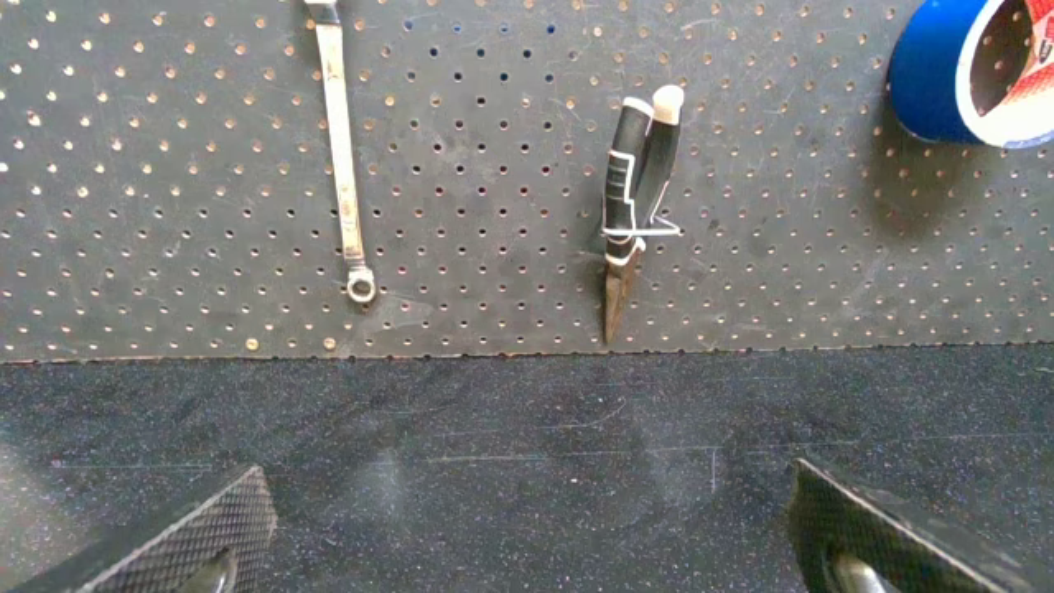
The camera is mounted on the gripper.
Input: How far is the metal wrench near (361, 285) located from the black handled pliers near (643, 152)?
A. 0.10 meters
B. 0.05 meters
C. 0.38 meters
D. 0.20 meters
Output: D. 0.20 meters
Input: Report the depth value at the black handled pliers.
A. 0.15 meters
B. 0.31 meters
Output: B. 0.31 meters
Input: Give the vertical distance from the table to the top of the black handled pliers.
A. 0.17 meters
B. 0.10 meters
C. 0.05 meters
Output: A. 0.17 meters
